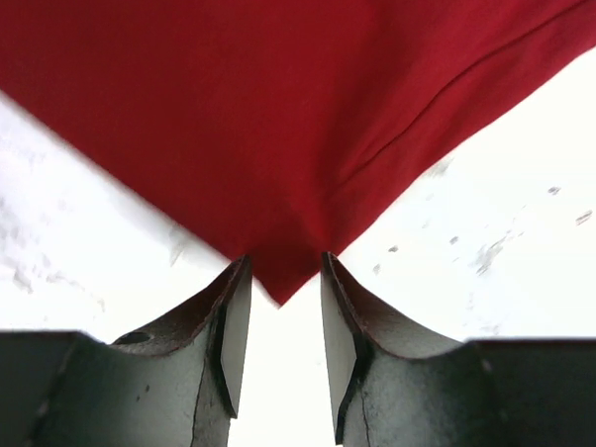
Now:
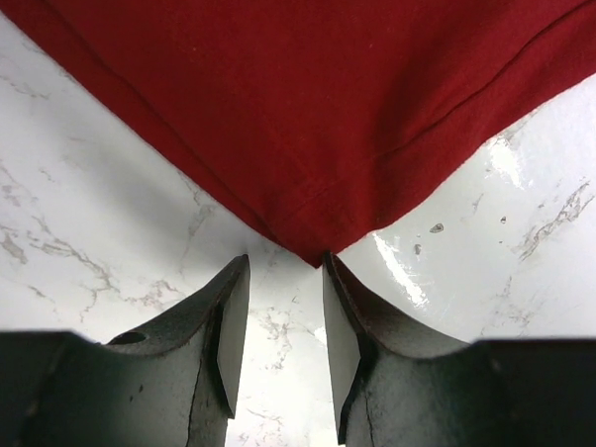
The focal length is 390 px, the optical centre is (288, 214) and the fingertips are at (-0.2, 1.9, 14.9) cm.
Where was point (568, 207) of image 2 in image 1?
[512, 227]
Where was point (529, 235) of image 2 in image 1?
[481, 252]
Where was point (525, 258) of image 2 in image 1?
[482, 273]
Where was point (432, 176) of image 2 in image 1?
[373, 207]
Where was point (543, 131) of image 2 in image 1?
[471, 163]
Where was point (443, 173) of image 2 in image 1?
[382, 204]
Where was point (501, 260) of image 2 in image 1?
[460, 276]
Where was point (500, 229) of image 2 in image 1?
[452, 248]
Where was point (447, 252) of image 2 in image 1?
[406, 271]
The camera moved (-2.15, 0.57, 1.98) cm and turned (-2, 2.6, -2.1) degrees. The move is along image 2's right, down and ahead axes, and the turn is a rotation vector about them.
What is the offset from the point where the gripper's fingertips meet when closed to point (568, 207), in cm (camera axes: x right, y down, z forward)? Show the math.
Same point in image 1: (512, 227)
Lens distortion: small
With the camera's turn undone = (512, 227) rotated by (2, -2.6, 2.1) degrees = (489, 221)
Parallax in x = 489 - 568 = -79 px
Pixels from centre = 489 - 288 = 201 px
Depth = (focal length * move right - pixels from centre * move ahead) / parallax = (390 * (-2.15) - 201 * 1.98) / (-79) = (-838.5 - 397.98) / (-79) = -1236.48 / (-79) = 15.7 cm
Right of the camera ≈ 11.5 cm
Down from the camera ≈ -0.3 cm
From the fingertips = (right, down, depth) - fingertips = (11.5, -0.3, 15.7) - (-0.2, 1.9, 14.9) = (11.7, -2.2, 0.8) cm
Is that point where the fingertips would close? no
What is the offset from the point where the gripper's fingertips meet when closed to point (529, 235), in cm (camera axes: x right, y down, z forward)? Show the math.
Same point in image 1: (481, 252)
Lens distortion: small
With the camera's turn undone = (481, 252) rotated by (2, -2.6, 2.1) degrees = (458, 244)
Parallax in x = 458 - 529 = -71 px
Pixels from centre = 458 - 288 = 170 px
Depth = (focal length * move right - pixels from centre * move ahead) / parallax = (390 * (-2.15) - 170 * 1.98) / (-71) = (-838.5 - 336.6) / (-71) = -1175.1 / (-71) = 16.6 cm
Right of the camera = (x - centre x) * depth / focal length = (529 - 288) * 16.6 / 390 = 10.3 cm
Down from the camera = (y - centre y) * depth / focal length = (235 - 214) * 16.6 / 390 = 0.9 cm
From the fingertips = (right, down, depth) - fingertips = (10.3, 0.9, 16.6) - (-0.2, 1.9, 14.9) = (10.5, -1.0, 1.7) cm
Is that point where the fingertips would close? no
